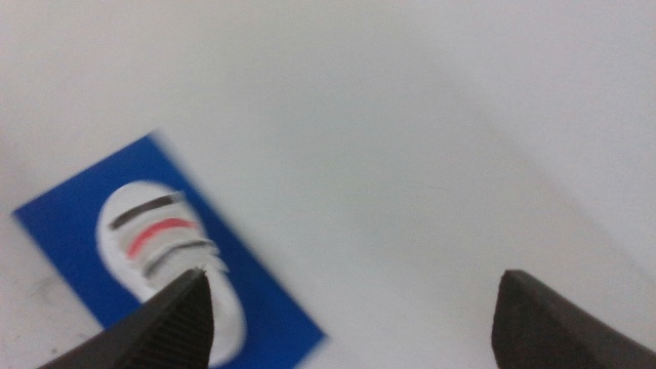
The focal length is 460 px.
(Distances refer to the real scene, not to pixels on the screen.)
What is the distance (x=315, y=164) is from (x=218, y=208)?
81mm

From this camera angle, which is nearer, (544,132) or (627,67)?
(627,67)

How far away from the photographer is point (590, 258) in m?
0.396

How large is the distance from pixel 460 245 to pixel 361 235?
0.083 metres

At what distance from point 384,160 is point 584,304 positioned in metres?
0.200

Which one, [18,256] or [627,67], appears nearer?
[18,256]

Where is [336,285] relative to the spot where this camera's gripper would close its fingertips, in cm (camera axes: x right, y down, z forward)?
(0.3, 3.7, 20.4)

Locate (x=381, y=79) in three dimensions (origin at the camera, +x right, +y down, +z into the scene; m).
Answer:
(0.053, -0.094, 0.406)

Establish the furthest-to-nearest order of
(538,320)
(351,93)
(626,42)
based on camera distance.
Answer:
(351,93)
(626,42)
(538,320)

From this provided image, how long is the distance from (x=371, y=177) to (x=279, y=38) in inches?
5.57

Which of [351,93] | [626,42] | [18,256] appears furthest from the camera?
[351,93]

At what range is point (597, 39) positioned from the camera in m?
0.335

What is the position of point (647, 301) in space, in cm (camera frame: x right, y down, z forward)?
(27.9, 9.8, 39.6)

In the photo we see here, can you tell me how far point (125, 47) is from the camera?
0.348m

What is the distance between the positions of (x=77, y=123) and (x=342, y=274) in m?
0.211

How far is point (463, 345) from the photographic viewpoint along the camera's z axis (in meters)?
0.331

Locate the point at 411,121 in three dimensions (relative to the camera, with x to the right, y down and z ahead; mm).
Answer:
(77, -56, 396)

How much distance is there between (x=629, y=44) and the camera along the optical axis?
0.321 m

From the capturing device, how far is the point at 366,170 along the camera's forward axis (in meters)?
0.365

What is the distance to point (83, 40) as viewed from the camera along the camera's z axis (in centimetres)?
34.2

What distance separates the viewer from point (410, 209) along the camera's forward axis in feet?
1.191

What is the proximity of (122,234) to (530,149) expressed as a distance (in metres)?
0.341

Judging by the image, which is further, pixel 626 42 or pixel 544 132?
pixel 544 132

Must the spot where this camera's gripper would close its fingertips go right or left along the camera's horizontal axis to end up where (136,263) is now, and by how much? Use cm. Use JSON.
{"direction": "left", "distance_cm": 11.2}

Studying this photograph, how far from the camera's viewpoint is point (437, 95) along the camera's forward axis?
0.414m

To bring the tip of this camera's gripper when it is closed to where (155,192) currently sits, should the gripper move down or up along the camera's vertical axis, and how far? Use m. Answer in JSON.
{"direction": "up", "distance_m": 0.029}

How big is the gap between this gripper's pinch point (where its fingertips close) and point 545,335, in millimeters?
45
